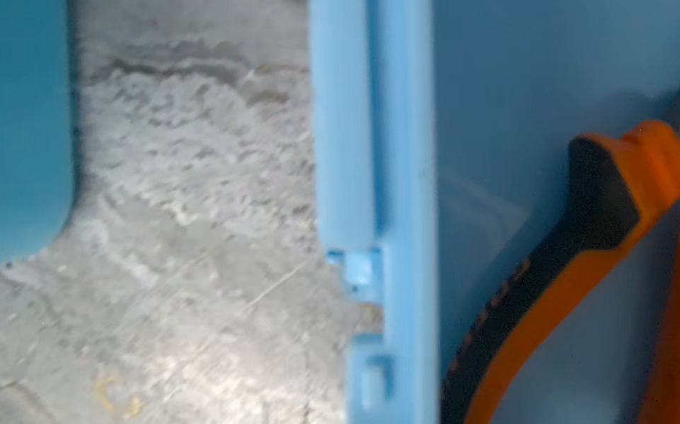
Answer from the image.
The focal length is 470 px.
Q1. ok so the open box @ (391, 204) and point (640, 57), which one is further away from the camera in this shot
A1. point (640, 57)

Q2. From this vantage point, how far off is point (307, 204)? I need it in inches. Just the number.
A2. 5.0

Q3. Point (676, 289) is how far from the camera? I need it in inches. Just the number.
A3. 3.9

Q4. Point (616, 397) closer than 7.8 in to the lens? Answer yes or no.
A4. Yes

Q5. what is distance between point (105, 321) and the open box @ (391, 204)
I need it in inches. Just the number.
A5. 4.5

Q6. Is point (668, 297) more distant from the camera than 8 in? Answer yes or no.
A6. No

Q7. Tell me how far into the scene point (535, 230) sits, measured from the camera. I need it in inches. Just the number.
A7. 4.4

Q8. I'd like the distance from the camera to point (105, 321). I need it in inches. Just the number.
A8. 5.6

